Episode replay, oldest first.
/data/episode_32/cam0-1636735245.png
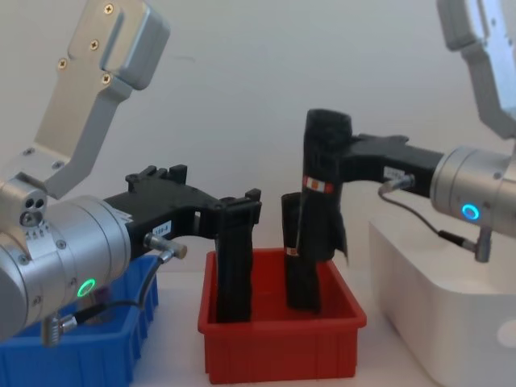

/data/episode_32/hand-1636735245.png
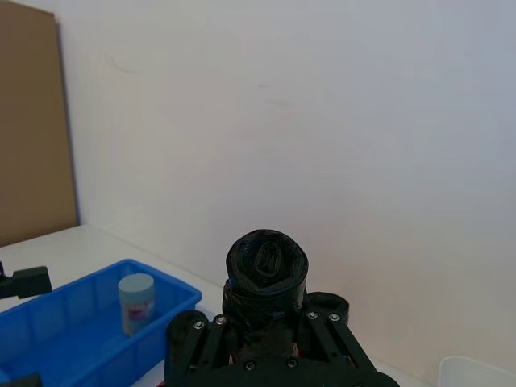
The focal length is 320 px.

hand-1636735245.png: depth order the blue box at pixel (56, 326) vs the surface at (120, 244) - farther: surface at (120, 244)
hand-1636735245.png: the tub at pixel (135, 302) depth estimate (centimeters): 44.8
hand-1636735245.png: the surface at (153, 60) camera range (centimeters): 57.7
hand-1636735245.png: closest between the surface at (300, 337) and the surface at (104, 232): surface at (300, 337)
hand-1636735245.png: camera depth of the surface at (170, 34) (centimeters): 54.4
